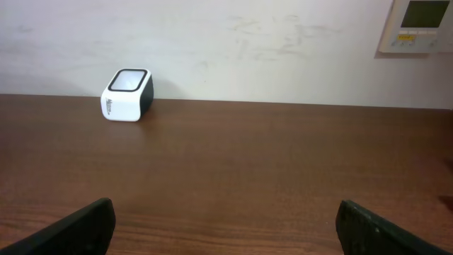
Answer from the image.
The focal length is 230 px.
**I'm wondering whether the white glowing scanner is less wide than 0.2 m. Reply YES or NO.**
YES

